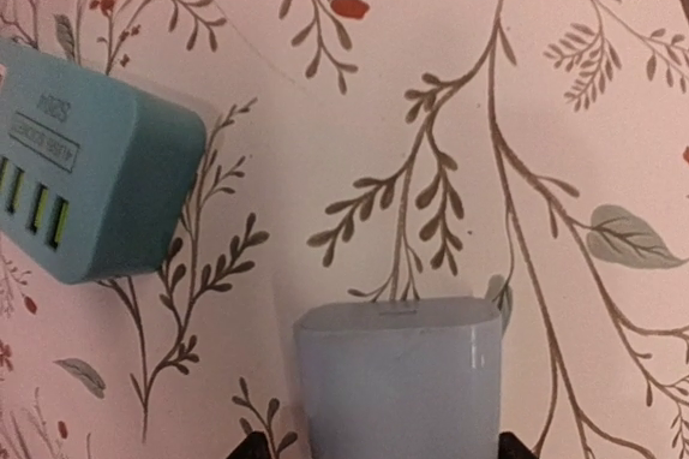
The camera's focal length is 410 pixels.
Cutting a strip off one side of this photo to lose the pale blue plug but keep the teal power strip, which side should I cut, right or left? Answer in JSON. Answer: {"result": "right"}
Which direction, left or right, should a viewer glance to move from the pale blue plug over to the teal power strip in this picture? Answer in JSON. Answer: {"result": "left"}
